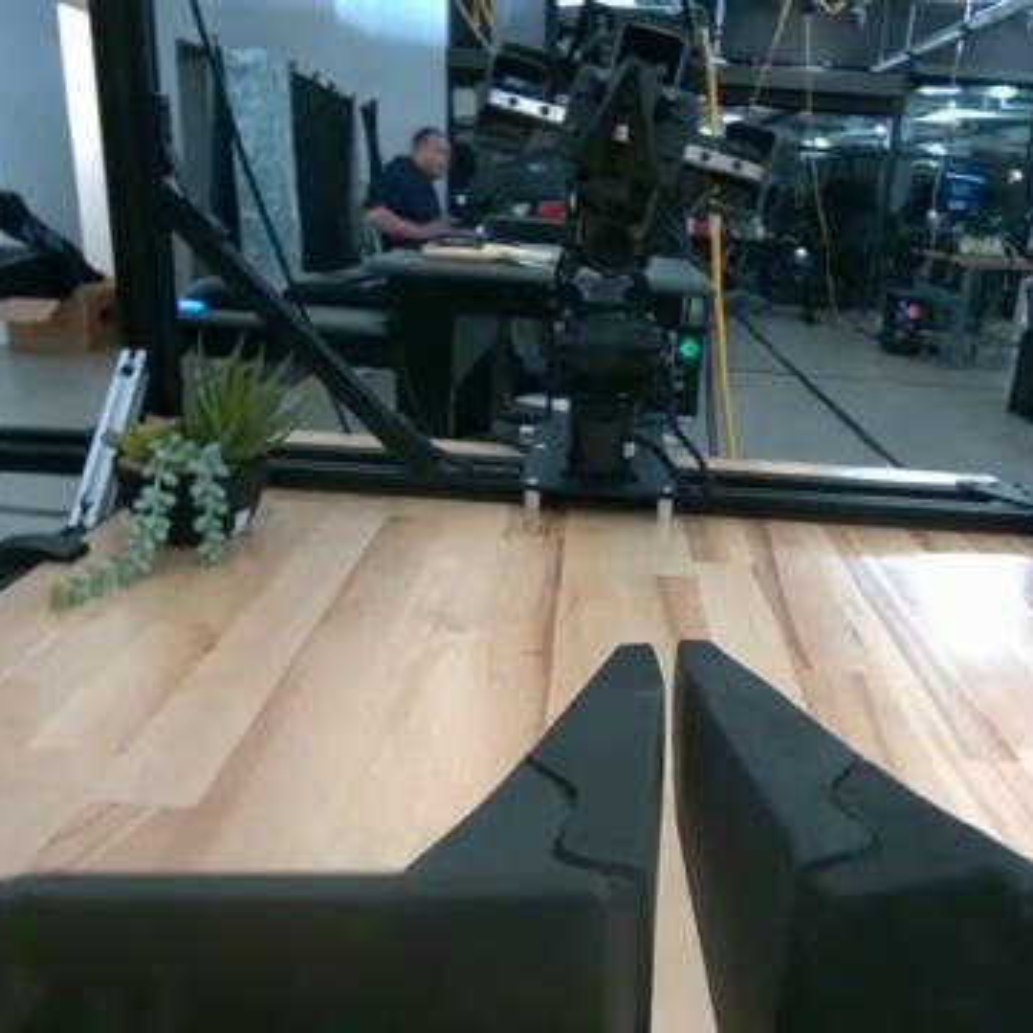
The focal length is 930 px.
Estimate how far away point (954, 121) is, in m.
5.564
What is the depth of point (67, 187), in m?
5.492
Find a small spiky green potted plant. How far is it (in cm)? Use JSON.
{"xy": [190, 460], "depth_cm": 59.8}
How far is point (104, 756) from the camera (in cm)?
40.8
